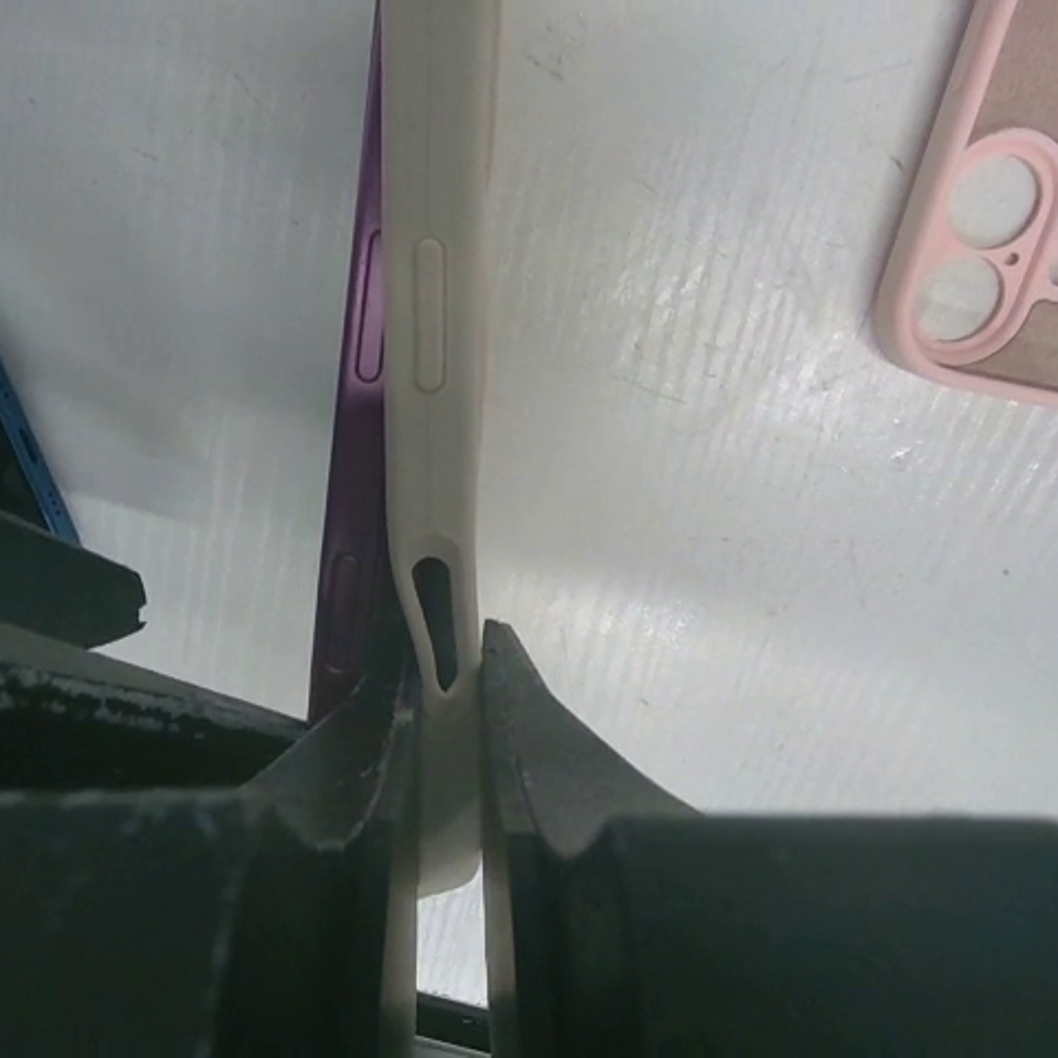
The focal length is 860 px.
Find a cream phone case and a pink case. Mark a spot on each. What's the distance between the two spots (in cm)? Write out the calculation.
Cream phone case: at (437, 42), depth ≈ 9.1 cm
Pink case: at (1054, 87), depth ≈ 14.8 cm
Difference across the image ≈ 10.9 cm
Depth difference = 14.8 − 9.1 = 5.7 cm
Straight-line distance = √(difference across the image² + depth difference²) = √(10.9² + 5.7²) = 12.3 cm
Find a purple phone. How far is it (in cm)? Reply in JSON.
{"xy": [353, 589], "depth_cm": 12.3}
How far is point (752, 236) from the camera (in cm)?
16.2
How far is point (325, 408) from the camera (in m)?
0.182
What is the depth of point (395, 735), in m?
0.094
